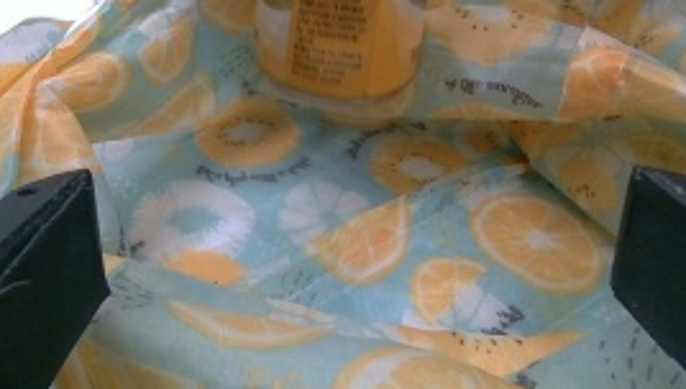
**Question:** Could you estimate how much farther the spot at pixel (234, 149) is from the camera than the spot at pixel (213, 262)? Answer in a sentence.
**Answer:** Behind the spot at pixel (213, 262), at a greater camera distance, sits the spot at pixel (234, 149), by 3.1 centimetres.

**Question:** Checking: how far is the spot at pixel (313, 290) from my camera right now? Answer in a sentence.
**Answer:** The distance from the camera to the spot at pixel (313, 290) is 19.2 centimetres.

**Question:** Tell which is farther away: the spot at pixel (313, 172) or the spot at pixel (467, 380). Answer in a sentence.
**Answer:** Of the spot at pixel (313, 172) and the spot at pixel (467, 380), the camera is farther from the spot at pixel (313, 172).

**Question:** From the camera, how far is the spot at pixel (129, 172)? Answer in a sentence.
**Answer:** Seen from the camera, the spot at pixel (129, 172) lies at a depth of 20.9 centimetres.

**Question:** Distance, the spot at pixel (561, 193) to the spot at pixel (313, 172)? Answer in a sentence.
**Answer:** Going straight from the spot at pixel (561, 193) to the spot at pixel (313, 172) covers 10.1 centimetres.

